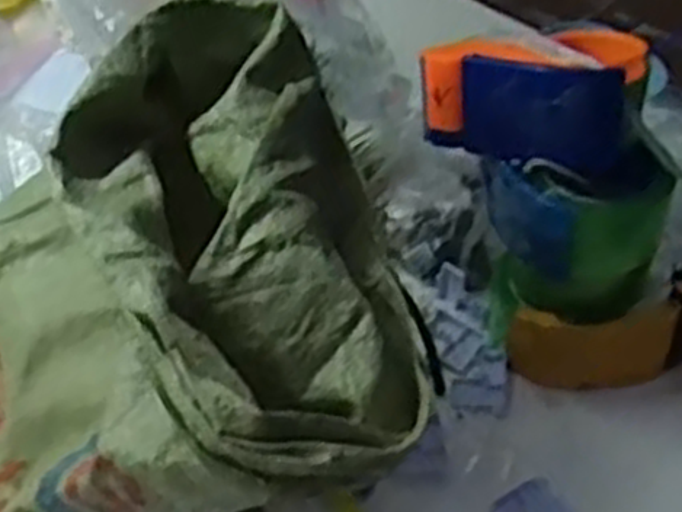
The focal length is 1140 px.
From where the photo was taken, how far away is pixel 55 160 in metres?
0.622

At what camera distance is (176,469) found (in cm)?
58.8

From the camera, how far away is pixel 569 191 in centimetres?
75.7

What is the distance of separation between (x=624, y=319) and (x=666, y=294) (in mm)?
38

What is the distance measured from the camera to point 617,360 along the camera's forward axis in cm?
84.6

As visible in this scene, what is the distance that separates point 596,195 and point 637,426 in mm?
184

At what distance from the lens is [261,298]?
23.97 inches

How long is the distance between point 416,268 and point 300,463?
38.4 cm

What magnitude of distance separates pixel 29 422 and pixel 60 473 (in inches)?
2.49

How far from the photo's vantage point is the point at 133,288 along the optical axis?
0.563 m

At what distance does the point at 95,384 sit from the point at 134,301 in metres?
0.124

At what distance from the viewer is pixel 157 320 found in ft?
1.817

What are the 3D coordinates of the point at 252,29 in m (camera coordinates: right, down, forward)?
(-0.053, -0.136, 0.687)

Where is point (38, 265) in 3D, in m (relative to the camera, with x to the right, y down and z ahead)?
(-0.186, 0.006, 0.703)

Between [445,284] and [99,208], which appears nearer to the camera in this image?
[99,208]

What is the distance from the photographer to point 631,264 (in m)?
0.804

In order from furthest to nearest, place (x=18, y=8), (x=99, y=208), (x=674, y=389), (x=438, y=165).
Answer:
(x=18, y=8), (x=438, y=165), (x=674, y=389), (x=99, y=208)

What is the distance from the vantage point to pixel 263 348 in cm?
61.0

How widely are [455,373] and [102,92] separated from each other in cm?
36.4

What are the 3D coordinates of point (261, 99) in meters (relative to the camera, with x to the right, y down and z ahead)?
(-0.045, -0.089, 0.647)

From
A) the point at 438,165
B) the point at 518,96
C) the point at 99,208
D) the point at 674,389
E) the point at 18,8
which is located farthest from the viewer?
the point at 18,8

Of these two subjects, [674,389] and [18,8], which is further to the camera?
[18,8]
